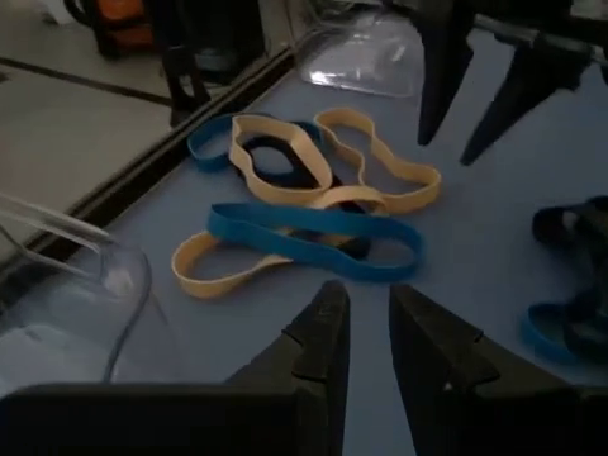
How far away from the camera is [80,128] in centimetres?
213.3

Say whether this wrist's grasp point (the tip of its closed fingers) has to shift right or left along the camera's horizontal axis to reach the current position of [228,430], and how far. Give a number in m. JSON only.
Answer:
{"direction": "left", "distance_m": 0.025}

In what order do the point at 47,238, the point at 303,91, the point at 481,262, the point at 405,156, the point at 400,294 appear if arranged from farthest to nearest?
the point at 303,91, the point at 405,156, the point at 47,238, the point at 481,262, the point at 400,294

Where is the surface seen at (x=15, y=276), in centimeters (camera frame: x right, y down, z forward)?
(-19.0, 3.2, 28.4)

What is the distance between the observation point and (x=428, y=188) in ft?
0.989

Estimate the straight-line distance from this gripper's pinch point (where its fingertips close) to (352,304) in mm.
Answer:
149

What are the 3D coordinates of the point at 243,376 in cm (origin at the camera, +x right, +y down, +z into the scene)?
(-0.9, 2.2, 6.1)

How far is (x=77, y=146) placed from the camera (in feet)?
6.629

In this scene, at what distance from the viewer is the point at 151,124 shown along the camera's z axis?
2.096 meters

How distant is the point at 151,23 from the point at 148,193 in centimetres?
178.3

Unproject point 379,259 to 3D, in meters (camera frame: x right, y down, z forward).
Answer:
(0.051, 0.021, 0.275)

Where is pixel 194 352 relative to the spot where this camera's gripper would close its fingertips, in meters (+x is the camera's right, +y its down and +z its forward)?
(-0.082, 0.053, 0.134)

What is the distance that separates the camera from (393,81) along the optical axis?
1.448ft

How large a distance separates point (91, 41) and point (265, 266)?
330.4 centimetres

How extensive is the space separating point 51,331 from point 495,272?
28.3 centimetres

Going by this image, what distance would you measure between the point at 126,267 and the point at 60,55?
10.355 ft

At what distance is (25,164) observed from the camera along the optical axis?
6.404ft

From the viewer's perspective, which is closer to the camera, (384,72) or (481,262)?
(481,262)

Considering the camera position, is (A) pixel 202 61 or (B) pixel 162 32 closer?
(B) pixel 162 32

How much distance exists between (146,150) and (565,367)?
0.349 m

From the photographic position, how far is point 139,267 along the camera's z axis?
29.3cm

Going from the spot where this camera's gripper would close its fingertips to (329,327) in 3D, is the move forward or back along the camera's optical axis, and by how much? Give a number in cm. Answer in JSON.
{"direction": "back", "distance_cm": 3.1}

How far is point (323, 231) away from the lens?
27.3 cm

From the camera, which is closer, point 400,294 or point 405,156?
point 400,294

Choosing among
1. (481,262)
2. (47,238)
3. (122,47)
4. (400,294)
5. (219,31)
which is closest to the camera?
(400,294)

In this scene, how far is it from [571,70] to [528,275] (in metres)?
0.124

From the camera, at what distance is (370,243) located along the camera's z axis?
0.284 meters
